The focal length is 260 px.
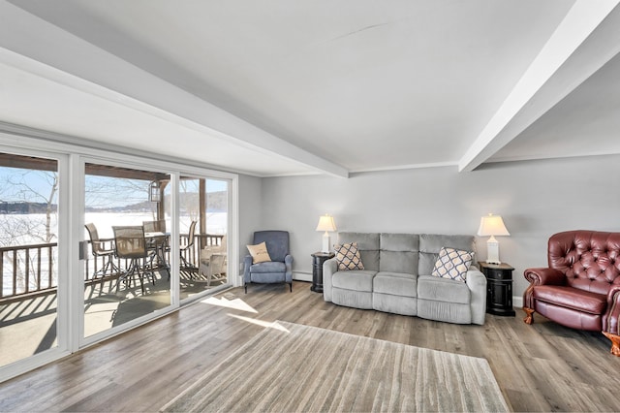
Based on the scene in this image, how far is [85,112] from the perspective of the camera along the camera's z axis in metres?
2.06

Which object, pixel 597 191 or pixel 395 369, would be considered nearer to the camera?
pixel 395 369

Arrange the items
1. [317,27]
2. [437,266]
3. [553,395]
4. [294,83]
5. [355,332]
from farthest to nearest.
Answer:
[437,266], [355,332], [553,395], [294,83], [317,27]

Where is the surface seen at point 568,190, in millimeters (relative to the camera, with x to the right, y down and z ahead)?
(3709, -230, 3773)

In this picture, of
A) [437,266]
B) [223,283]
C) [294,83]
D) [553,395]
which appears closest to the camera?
[294,83]

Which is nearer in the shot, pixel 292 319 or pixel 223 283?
pixel 292 319

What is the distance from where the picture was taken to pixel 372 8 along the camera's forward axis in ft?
3.45

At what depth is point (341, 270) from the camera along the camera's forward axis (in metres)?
4.23

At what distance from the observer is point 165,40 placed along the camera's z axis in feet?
4.06

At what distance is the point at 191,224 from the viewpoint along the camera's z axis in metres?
4.27

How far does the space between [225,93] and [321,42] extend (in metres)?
0.84

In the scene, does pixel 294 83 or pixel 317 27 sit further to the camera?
pixel 294 83

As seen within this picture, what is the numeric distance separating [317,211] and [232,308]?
2.42 meters

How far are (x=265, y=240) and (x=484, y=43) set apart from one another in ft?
15.4

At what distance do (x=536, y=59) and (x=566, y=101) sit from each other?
980mm

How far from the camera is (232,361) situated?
8.28ft

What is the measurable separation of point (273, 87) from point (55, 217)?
2.64 meters

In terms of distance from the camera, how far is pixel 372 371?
2.36 m

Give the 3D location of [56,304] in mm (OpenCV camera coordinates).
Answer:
(-2549, 989, 2643)

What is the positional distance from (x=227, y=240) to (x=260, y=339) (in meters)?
2.44

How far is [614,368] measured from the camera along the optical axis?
7.80ft

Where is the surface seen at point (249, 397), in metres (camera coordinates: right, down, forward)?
(-0.47, 1.48, 2.04)

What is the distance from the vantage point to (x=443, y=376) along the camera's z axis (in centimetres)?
228
